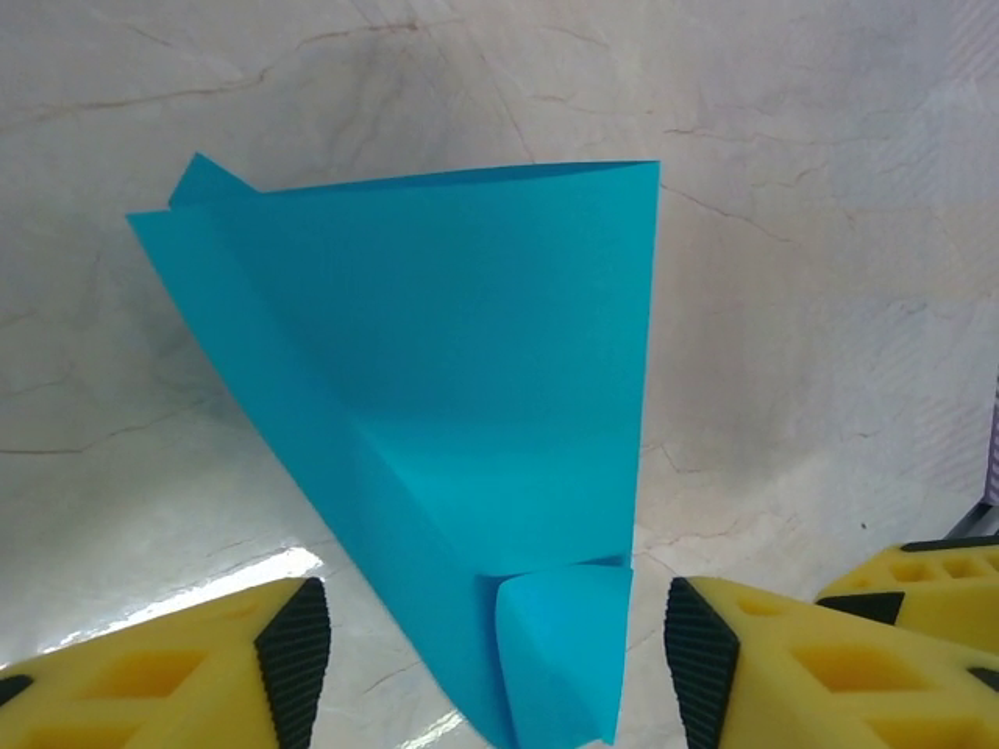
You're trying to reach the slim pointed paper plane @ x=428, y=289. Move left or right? Left
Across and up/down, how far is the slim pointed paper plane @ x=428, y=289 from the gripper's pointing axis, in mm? Left 12 millimetres, up 38 millimetres
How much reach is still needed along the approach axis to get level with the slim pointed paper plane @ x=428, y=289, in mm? 38 millimetres
